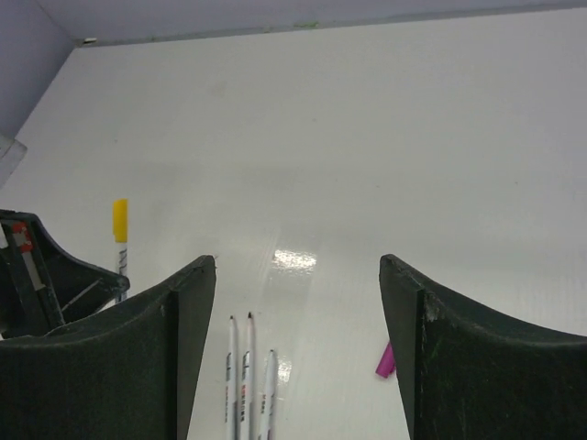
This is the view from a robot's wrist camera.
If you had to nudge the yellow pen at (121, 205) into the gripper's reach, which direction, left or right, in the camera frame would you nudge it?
Right.
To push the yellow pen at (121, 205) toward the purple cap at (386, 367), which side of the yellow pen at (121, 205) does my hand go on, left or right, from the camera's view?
Left.
